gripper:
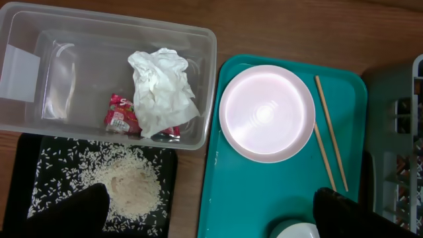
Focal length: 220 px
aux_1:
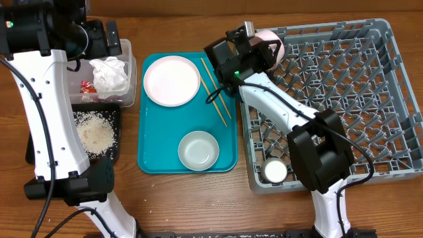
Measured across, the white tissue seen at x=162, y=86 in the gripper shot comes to 4 inches.
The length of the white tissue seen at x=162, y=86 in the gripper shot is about 5 inches.
